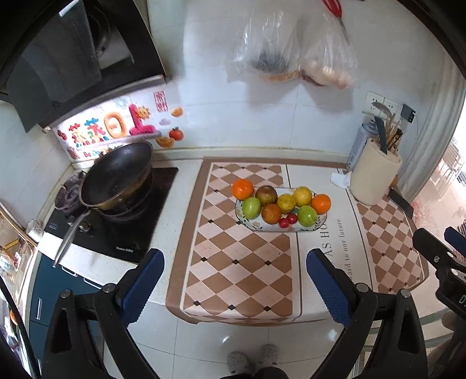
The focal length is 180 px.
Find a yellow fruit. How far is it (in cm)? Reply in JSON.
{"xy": [287, 203], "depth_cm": 48.3}
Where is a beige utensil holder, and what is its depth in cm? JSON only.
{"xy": [376, 169], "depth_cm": 43.0}
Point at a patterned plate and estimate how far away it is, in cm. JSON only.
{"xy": [258, 225], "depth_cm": 49.5}
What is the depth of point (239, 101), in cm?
53.6
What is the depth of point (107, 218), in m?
0.54
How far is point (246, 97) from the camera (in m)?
0.52
